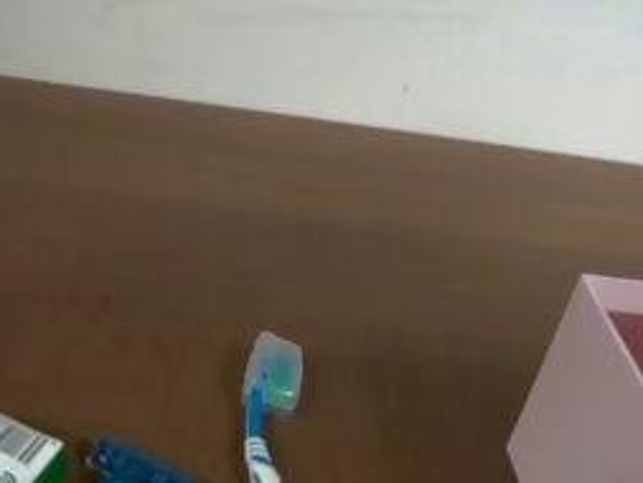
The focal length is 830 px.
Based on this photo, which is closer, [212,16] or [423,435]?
[423,435]

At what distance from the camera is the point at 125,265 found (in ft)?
1.389

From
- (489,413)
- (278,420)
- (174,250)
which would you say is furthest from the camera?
(174,250)

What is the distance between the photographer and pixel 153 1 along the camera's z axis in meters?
0.578

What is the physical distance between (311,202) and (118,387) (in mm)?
209

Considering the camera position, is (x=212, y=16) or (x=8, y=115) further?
(x=212, y=16)

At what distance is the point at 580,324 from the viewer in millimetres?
314

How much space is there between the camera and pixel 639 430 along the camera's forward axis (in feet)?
0.899

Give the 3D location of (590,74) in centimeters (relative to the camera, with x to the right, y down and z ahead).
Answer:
(20.4, -12.7, 63.3)

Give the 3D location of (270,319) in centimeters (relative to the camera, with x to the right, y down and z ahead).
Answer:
(-2.6, 3.8, 41.0)

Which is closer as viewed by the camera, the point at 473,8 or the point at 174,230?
the point at 174,230

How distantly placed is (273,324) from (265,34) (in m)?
0.270

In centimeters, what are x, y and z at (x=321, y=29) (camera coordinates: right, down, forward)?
(-0.1, -15.5, 59.9)

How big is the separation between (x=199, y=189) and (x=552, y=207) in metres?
0.246

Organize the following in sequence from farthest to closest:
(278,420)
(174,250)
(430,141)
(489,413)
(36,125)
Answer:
(430,141)
(36,125)
(174,250)
(489,413)
(278,420)

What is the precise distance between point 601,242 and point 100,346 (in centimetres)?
33.7

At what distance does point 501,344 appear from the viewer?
431 millimetres

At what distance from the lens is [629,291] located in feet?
1.057

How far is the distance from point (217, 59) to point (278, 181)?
128 millimetres

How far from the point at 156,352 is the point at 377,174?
0.812 ft

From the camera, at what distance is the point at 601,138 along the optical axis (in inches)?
26.16

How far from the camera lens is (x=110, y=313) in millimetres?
389

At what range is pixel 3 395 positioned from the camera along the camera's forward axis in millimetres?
331
